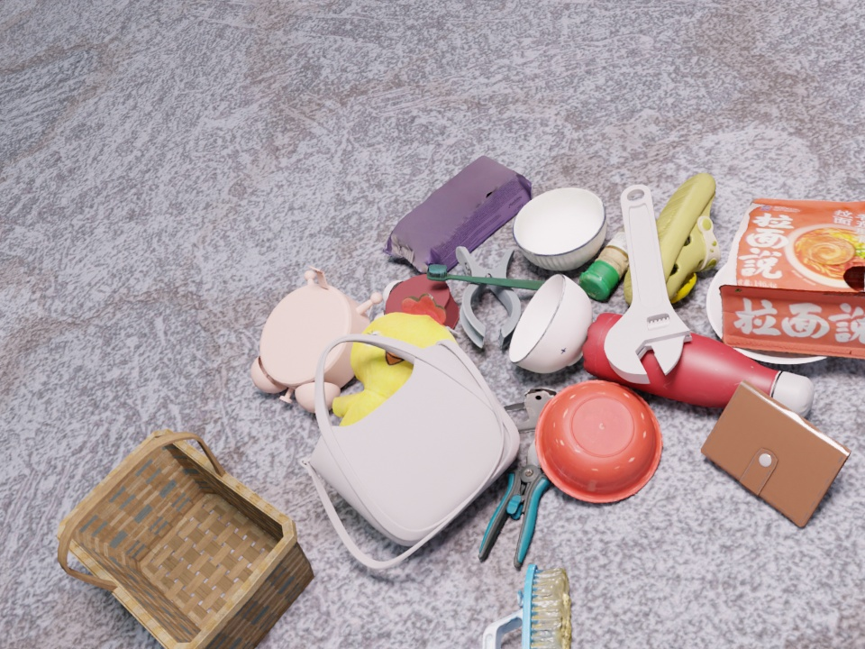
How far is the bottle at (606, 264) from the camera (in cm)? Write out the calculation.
Endpoints: (624, 232), (579, 285)
Real size ≈ 8.5 cm
Size in the image = √((624 - 579)² + (285 - 232)²) = 70 px
Focal length ≈ 830 px
Distance = focal length × real size / size in the image = 830 × 8.5 / 70 = 100.8 cm
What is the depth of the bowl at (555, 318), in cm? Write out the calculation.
Endpoints: (571, 279), (531, 372)
Real size ≈ 11.2 cm
Size in the image = √((571 - 531)² + (372 - 279)²) = 101 px
Distance = focal length × real size / size in the image = 830 × 11.2 / 101 = 92.0 cm
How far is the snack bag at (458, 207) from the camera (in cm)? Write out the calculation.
Endpoints: (406, 260), (514, 170)
Real size ≈ 18.9 cm
Size in the image = √((514 - 406)² + (260 - 170)²) = 141 px
Distance = focal length × real size / size in the image = 830 × 18.9 / 141 = 111.3 cm
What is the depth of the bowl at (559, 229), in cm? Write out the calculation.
Endpoints: (512, 229), (606, 229)
Real size ≈ 11.7 cm
Size in the image = 606 - 512 = 94 px
Distance = focal length × real size / size in the image = 830 × 11.7 / 94 = 103.3 cm
